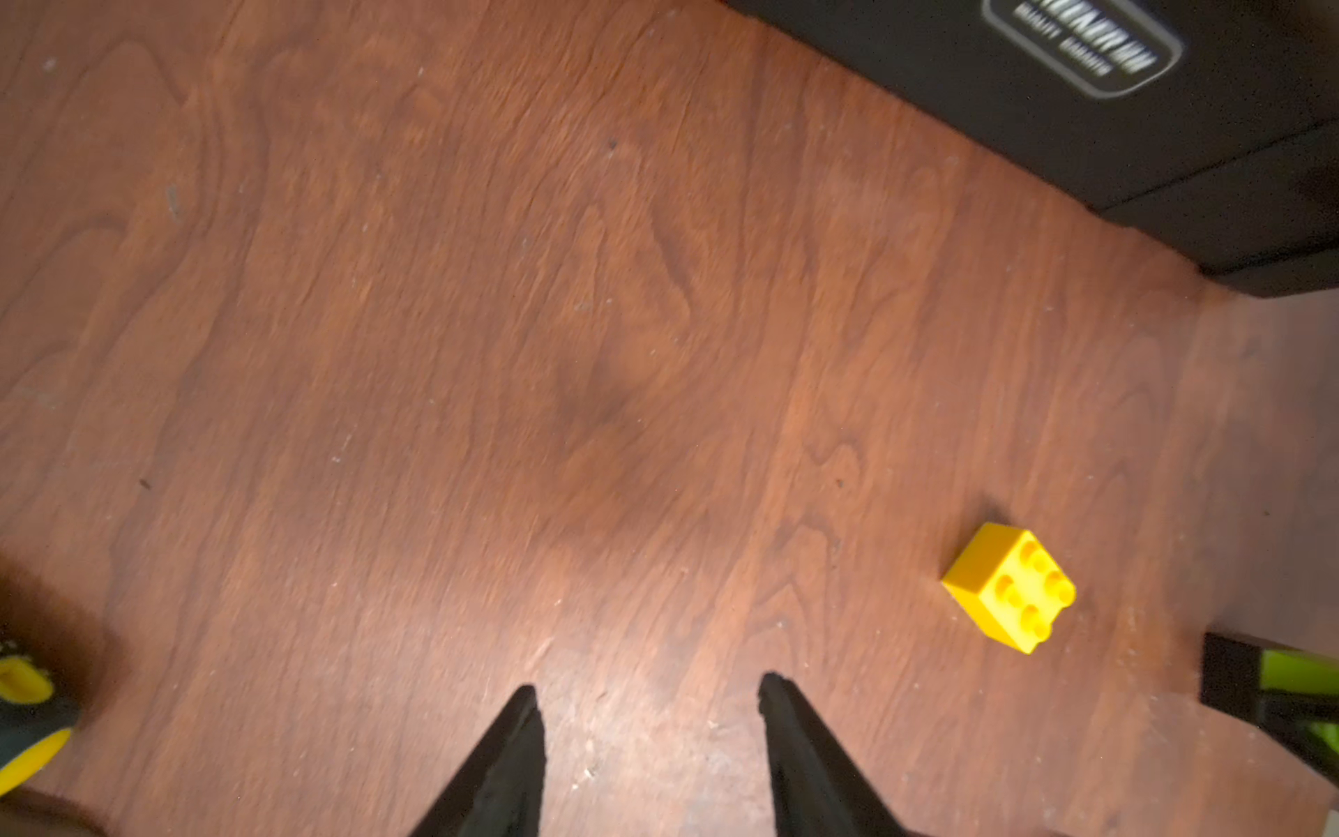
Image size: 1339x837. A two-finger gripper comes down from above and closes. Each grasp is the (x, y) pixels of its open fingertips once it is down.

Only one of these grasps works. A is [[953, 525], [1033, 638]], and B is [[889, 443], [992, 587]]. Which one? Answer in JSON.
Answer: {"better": "A", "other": "finger_hits_object"}

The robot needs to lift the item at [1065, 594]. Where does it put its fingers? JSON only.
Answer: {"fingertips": [[940, 510], [1052, 641]]}

